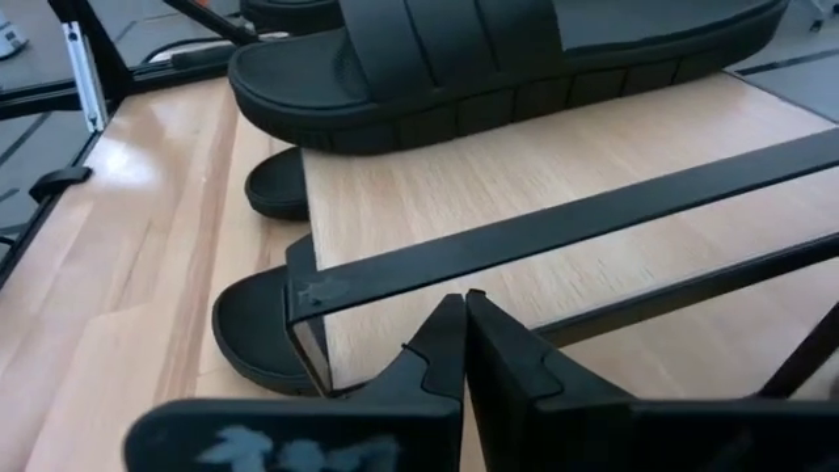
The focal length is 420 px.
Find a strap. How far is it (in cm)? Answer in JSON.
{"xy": [376, 19], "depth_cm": 15.1}
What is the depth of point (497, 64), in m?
0.165
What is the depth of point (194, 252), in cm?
35.6
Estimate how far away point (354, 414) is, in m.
0.033
